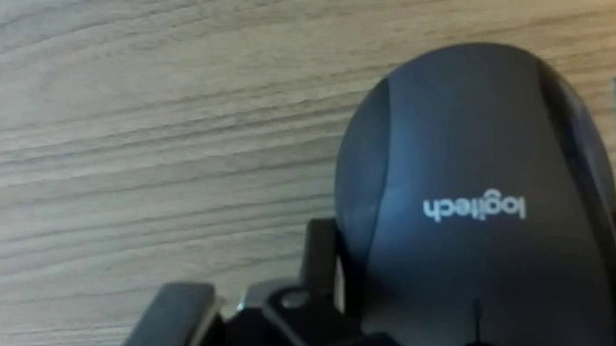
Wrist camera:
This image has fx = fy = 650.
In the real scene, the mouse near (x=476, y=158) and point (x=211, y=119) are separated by 0.141 m, point to point.
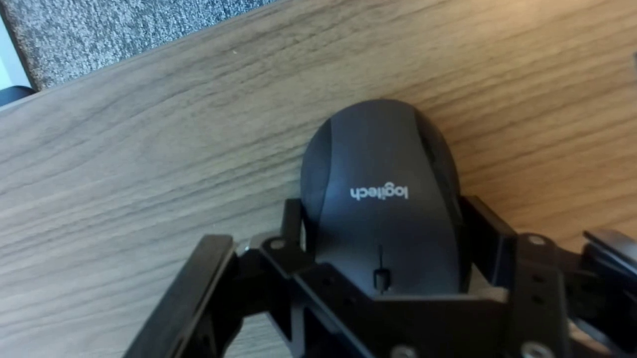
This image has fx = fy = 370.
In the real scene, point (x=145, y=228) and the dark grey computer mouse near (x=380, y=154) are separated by 0.133 m, point to point.
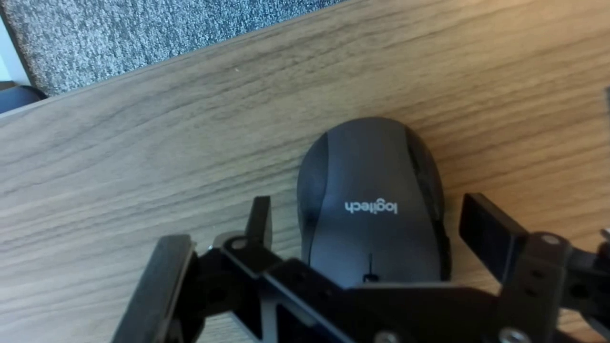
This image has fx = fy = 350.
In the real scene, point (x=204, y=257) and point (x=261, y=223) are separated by 0.024 m, point to point.
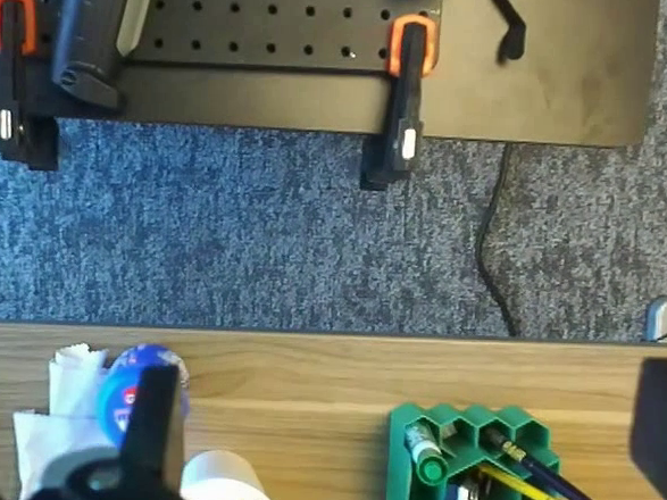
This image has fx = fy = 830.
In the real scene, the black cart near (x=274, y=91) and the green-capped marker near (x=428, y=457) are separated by 0.266 m, point to point.
